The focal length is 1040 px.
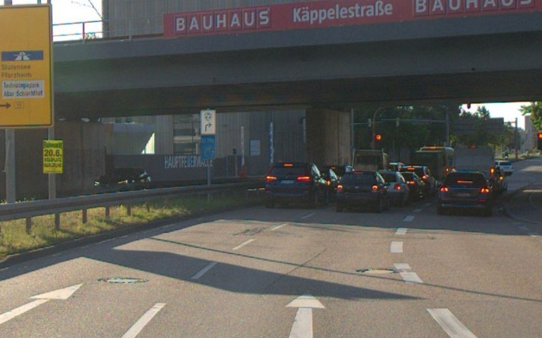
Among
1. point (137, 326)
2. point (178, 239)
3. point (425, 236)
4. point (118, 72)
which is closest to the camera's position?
point (137, 326)

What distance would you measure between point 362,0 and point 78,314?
103 ft

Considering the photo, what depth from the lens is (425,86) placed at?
5053 cm

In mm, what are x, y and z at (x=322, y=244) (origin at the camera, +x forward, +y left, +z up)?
(22736, -1115, -1575)

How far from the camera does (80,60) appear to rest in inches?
1919

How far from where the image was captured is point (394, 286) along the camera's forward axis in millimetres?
14524

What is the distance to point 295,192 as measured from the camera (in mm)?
39428

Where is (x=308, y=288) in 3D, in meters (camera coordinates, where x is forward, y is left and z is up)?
(14.18, -0.51, -1.56)

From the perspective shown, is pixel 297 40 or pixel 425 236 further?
pixel 297 40

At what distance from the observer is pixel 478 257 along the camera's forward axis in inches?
771

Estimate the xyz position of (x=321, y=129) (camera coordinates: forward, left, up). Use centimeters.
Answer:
(6365, -308, 230)

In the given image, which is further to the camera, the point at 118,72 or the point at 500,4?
the point at 118,72

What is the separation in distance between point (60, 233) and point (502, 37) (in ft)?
79.3

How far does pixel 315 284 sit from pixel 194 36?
30267 mm

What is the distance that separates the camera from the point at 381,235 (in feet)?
83.9

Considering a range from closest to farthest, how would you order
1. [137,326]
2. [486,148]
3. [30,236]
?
[137,326] < [30,236] < [486,148]

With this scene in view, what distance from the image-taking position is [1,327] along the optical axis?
10.1 metres

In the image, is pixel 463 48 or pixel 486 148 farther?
pixel 486 148

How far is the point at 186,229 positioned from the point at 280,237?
3243 mm

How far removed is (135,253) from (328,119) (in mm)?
46308

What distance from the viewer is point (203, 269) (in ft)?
54.5

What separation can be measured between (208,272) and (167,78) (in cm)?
3154

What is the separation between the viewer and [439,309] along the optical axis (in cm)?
1214
